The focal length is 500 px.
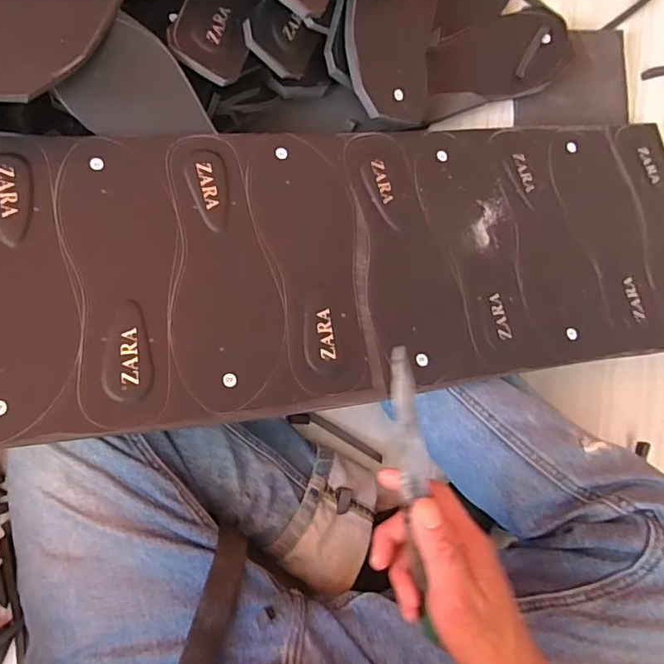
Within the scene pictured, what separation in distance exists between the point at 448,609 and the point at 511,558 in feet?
0.533

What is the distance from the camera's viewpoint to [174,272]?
407 millimetres

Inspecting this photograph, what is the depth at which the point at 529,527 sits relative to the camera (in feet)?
1.521

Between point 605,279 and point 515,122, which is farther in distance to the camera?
point 515,122

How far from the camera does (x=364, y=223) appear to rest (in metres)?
0.486

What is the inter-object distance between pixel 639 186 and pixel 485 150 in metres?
0.195

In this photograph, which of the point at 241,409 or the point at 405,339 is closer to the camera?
the point at 241,409

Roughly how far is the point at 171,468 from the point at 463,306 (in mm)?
310

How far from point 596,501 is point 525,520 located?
5.6 cm

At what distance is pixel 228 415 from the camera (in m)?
0.394

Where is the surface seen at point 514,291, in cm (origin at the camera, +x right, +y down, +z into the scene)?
(17.2, -4.2, 53.2)

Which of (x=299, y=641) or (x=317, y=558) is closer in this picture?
(x=299, y=641)

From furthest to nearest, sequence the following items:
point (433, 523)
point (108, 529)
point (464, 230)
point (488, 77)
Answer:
point (488, 77), point (464, 230), point (108, 529), point (433, 523)

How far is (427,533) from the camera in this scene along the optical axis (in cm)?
32.9

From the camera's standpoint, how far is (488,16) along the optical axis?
0.622 m

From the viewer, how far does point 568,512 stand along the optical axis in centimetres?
45.1

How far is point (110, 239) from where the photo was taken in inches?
15.41

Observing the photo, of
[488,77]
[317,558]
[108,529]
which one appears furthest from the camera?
[488,77]

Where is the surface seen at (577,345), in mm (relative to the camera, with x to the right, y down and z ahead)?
(234, 11, 545)

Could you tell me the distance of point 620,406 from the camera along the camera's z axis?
0.637m

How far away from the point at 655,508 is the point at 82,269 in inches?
18.86

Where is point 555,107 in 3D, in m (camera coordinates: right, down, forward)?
(0.255, -0.268, 0.635)

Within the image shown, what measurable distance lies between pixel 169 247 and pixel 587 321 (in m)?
0.420
